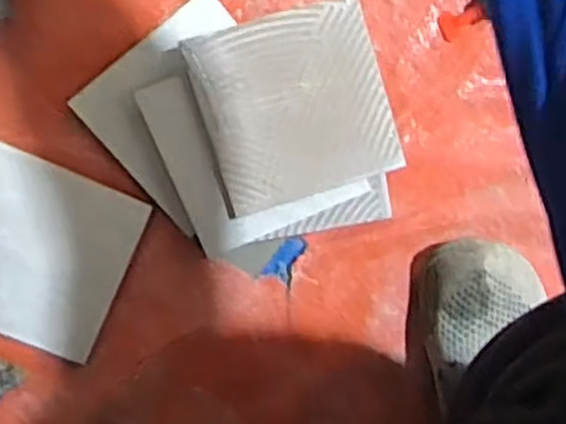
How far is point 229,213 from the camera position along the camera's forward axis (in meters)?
0.650

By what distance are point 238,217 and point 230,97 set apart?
0.322ft

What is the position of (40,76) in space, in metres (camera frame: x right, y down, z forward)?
(-0.198, -0.112, 0.665)

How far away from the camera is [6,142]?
67.2 centimetres

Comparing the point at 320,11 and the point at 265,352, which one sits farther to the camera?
the point at 265,352

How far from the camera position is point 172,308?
68.7 cm

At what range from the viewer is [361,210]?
2.189ft

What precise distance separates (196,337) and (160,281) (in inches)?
2.34

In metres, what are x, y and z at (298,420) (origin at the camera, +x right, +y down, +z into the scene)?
(0.015, 0.190, 0.704)

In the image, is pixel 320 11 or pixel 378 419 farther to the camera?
pixel 378 419

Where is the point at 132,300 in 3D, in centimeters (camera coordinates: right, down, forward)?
(-12.8, 7.6, 68.7)

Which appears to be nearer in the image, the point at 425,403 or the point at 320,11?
the point at 320,11

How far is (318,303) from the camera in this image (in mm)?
689

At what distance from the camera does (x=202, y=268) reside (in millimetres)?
682

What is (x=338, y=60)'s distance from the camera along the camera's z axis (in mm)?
627

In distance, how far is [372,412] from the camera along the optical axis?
2.282 feet

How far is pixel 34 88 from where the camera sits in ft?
2.184

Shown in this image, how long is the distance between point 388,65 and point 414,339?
9.70 inches

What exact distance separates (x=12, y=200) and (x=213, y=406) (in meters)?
0.246

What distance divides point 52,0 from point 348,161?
27.4cm

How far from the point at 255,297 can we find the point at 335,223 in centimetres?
9.7
